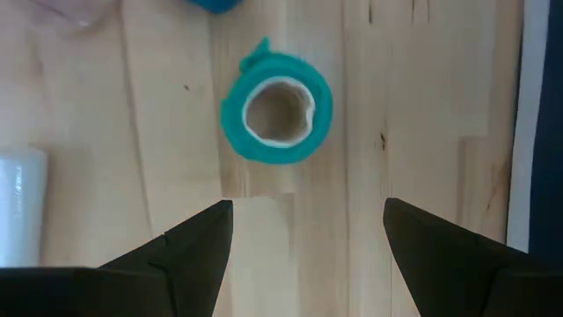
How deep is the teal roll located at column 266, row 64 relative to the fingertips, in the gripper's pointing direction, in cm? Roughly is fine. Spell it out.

Two centimetres

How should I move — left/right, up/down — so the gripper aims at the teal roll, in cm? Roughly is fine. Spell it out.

Two centimetres to the left / five centimetres up

